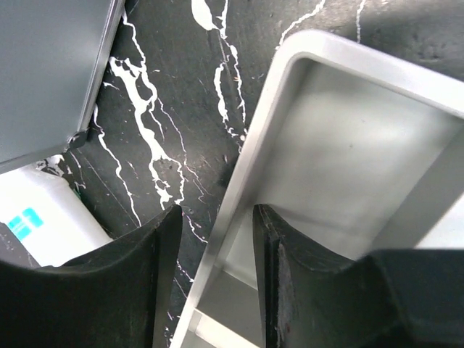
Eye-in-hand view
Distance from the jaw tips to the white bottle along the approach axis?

0.7 inches

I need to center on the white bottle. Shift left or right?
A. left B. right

A. left

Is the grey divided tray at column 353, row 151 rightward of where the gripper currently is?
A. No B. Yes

B. Yes

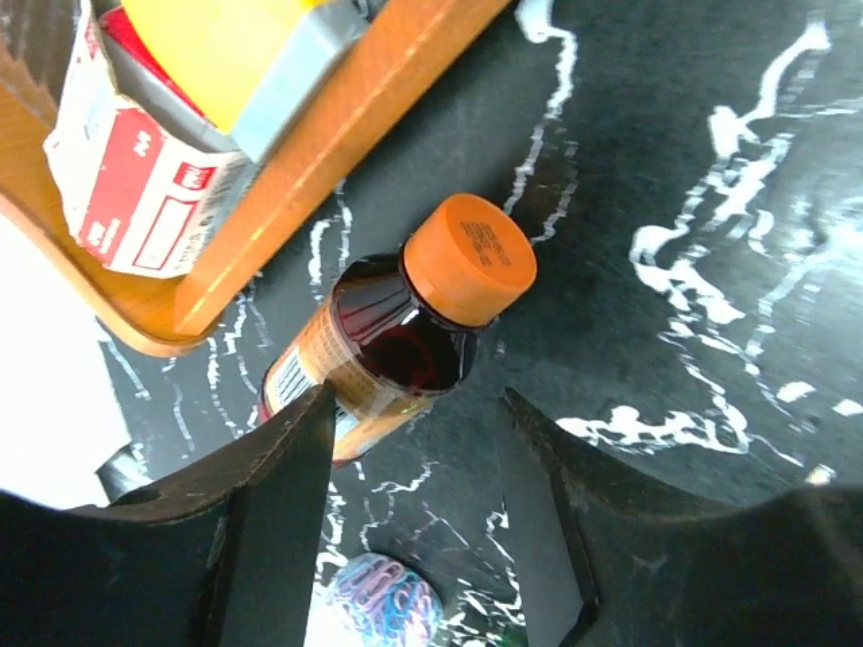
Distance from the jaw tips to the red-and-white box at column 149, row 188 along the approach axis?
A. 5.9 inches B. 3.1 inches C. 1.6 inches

C. 1.6 inches

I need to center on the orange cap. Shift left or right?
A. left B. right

B. right

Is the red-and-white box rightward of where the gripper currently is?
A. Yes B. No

B. No

